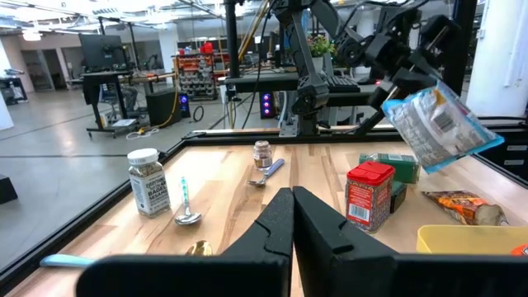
Input: Scanning the photo from top to bottom, which of the lid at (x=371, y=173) or the light-blue handle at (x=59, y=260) would you reach last?
Output: the light-blue handle
Input: Which would survive longer if the image were gradually cropped from the left: the lid or the light-blue handle?
Output: the lid
Input: If a tool must reach the light-blue handle from the side not facing the lid, is that left or right, from the camera's view?
Output: left
